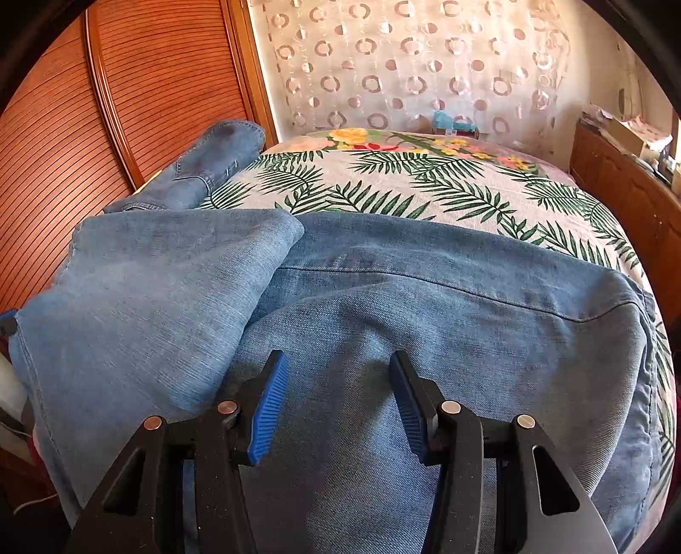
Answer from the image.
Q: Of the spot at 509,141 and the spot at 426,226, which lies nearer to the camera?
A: The spot at 426,226
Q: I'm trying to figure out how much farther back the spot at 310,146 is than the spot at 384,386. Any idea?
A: 95.1 centimeters
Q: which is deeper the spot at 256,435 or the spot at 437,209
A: The spot at 437,209
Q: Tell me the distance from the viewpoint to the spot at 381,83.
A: 143.6 centimeters
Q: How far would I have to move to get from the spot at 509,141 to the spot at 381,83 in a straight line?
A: 98.9 centimeters
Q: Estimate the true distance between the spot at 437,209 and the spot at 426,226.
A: 7.3 centimeters
